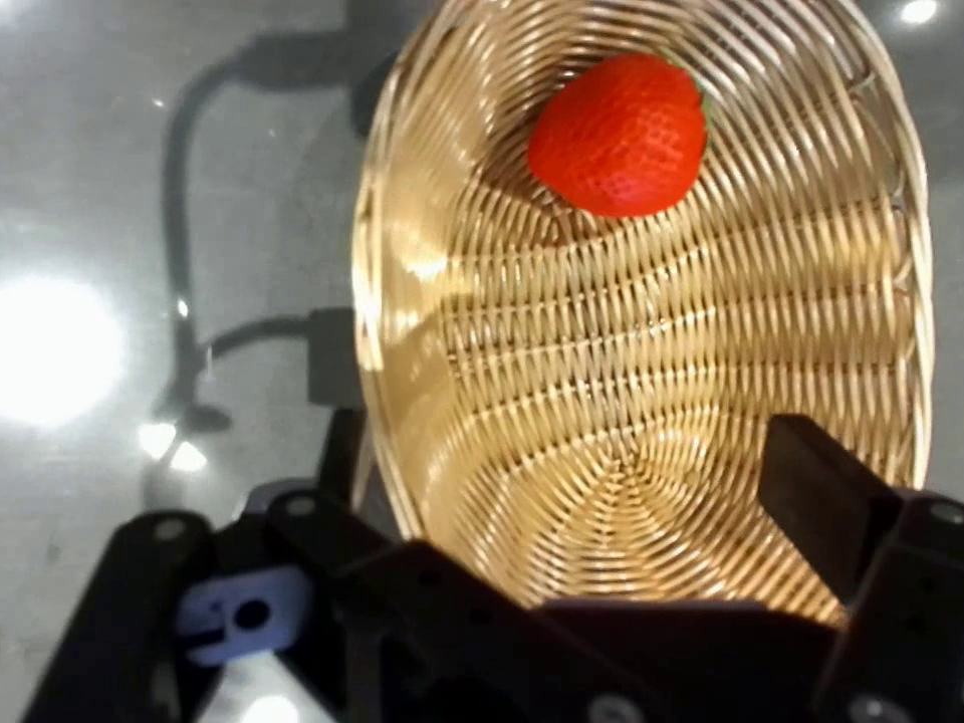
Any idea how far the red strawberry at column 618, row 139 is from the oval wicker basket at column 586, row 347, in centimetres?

about 7.4 cm

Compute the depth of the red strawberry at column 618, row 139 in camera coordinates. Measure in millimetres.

about 193 mm

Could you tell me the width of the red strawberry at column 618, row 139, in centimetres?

about 4.6 cm

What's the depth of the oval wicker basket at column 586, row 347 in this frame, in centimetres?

about 24.4 cm

